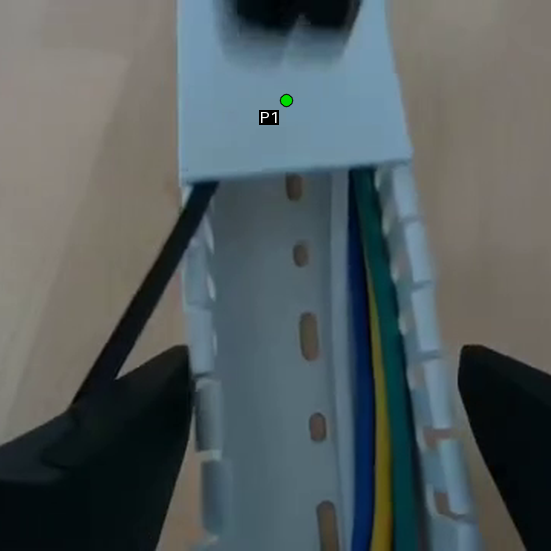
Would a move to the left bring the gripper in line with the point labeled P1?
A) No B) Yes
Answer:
B
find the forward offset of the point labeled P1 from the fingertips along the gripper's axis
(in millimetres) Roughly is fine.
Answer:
19 mm
